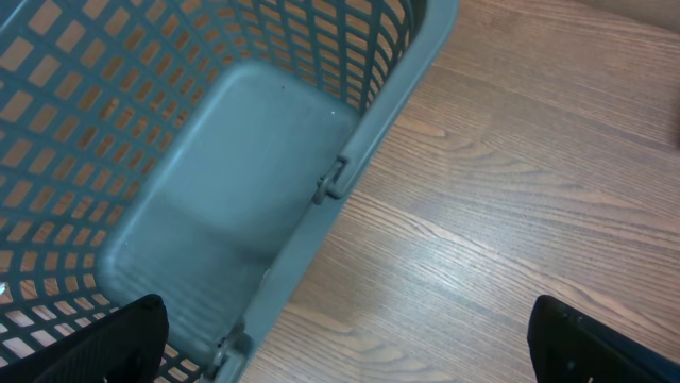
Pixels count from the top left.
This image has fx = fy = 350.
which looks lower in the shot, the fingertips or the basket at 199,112 the fingertips
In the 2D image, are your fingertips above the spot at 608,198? no
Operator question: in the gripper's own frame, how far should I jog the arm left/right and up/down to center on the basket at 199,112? left: 193 mm and down: 35 mm
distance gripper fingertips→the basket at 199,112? approximately 441 mm
